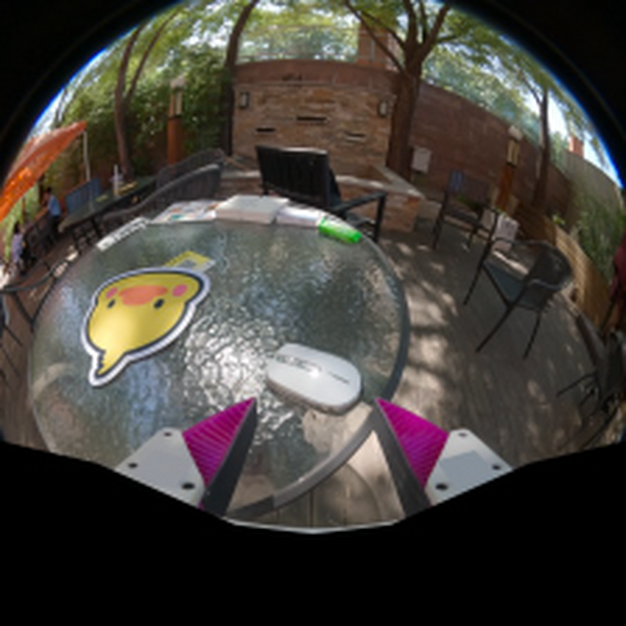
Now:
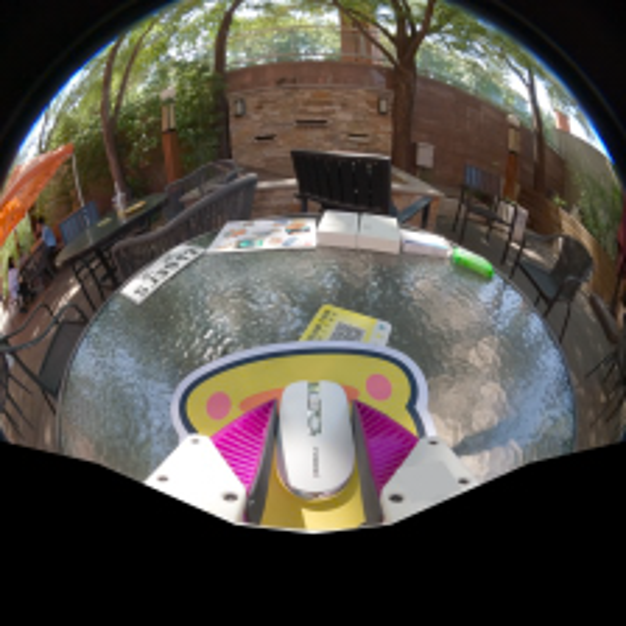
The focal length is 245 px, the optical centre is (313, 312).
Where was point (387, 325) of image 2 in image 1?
[212, 262]
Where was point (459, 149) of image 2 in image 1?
[458, 157]
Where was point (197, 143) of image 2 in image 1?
[200, 131]
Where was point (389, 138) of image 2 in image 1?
[386, 140]
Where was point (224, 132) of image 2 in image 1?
[227, 122]
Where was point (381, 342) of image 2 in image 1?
[201, 270]
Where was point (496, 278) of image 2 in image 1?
[358, 243]
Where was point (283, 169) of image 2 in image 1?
hidden
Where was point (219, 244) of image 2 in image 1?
[160, 217]
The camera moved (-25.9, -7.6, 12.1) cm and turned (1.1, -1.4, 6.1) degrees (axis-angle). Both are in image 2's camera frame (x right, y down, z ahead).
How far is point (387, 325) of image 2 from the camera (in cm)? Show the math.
In image 1: (212, 262)
Lens distortion: too large to triangulate
Depth by eye ≈ 27.8 cm
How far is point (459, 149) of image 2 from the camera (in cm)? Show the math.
In image 1: (458, 157)
Lens distortion: too large to triangulate
Depth by eye ≈ 316.8 cm
